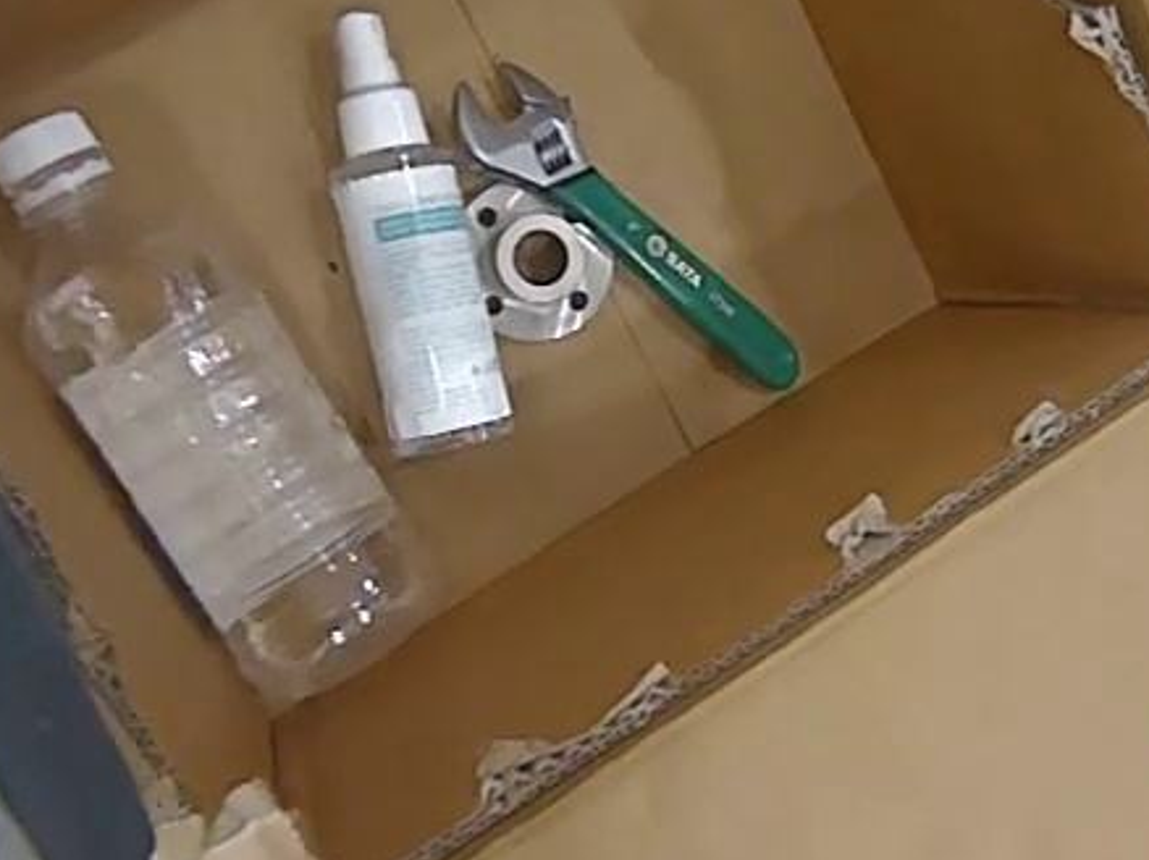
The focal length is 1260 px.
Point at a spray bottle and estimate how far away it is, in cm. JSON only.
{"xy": [407, 263], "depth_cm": 37.9}
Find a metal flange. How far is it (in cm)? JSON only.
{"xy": [531, 250], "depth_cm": 41.7}
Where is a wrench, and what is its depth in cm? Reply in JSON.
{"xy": [651, 263], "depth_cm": 42.0}
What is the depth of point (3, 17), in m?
0.330
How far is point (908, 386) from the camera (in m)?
0.401
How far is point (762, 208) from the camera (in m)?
0.449
